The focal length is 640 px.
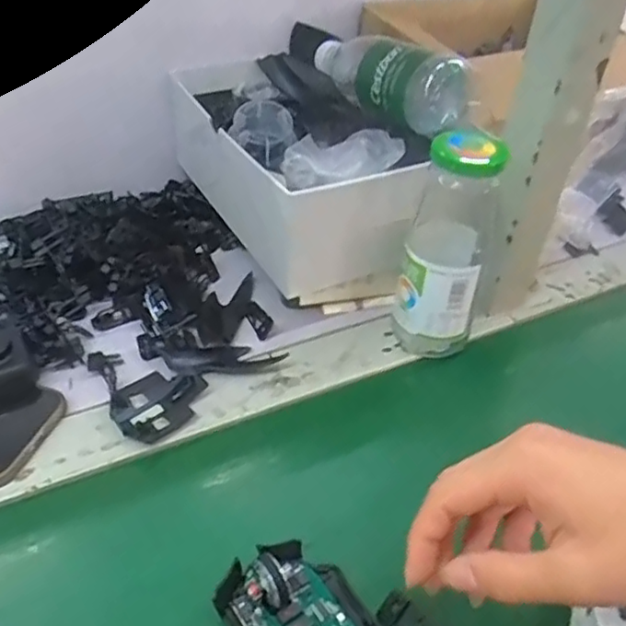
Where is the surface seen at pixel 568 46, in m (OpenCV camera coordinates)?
(0.155, -0.161, 0.390)

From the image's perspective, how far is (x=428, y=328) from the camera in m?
0.47

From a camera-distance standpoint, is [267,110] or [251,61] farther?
[251,61]

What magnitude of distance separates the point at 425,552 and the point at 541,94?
28.9 cm

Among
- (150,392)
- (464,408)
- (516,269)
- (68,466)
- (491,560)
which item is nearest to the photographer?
(491,560)

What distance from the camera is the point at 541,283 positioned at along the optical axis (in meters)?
0.58

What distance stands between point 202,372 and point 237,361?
0.03 m

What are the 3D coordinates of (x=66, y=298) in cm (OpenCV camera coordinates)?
(-19.4, -1.1, 50.7)

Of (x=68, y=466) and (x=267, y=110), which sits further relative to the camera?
(x=267, y=110)

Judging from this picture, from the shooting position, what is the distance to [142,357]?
47.4 cm

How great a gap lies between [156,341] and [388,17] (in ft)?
1.15

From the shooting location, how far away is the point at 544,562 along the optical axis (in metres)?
0.26

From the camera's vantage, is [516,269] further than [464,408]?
No

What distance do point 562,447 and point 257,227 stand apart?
281 mm

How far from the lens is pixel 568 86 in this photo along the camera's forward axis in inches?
15.94

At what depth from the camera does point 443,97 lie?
0.48 metres

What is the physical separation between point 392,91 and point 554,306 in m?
0.23

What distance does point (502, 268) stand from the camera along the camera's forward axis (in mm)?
496

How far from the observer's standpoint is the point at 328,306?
528 mm

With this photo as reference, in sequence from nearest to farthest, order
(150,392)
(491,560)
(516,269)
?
(491,560) < (150,392) < (516,269)

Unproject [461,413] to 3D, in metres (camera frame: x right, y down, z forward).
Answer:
(0.135, 0.091, 0.583)

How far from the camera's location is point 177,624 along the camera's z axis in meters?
0.36

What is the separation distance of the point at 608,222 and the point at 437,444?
0.29 metres
